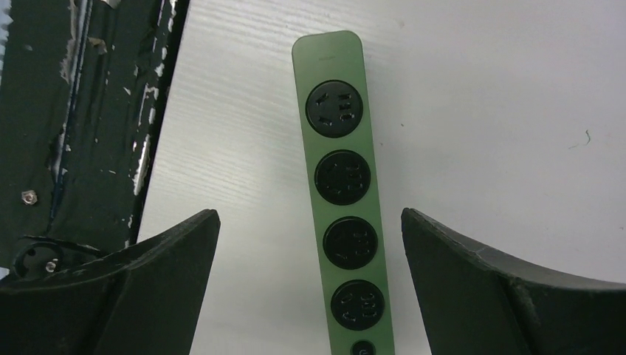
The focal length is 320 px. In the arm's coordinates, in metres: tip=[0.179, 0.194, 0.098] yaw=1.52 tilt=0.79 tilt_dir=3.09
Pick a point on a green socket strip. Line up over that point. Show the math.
Green socket strip: pixel (329, 66)
Where the gripper would land: (308, 194)
Offset right in the image ≈ 0.013 m
Offset up in the image ≈ 0.082 m
Image right, in the arm's axes = (cos(yaw), sin(yaw)) = (cos(1.52), sin(1.52)) = (0.051, 0.999)
Image up, in the arm's axes = (-sin(yaw), cos(yaw)) = (-0.999, 0.051)
Move = offset right × image right + offset up × image up = 0.013 × (0.051, 0.999) + 0.082 × (-0.999, 0.051) = (-0.081, 0.017) m
New position = tip + move = (0.179, 0.194) + (-0.081, 0.017) = (0.098, 0.211) m
Distance to move = √((-0.081)² + 0.017²) = 0.083 m
Lined up before the move (within 0.02 m)? 0.083 ≥ 0.02, so no
